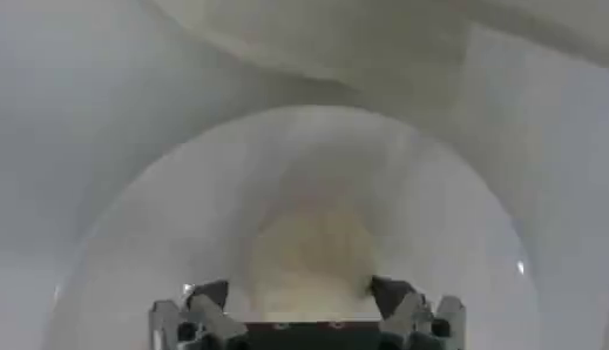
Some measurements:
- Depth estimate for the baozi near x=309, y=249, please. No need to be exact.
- About 24 cm.
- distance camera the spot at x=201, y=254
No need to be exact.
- About 22 cm.
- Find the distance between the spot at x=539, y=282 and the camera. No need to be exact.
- About 30 cm.
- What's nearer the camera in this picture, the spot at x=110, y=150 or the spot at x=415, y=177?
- The spot at x=110, y=150.
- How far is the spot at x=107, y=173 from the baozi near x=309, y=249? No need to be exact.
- About 12 cm.
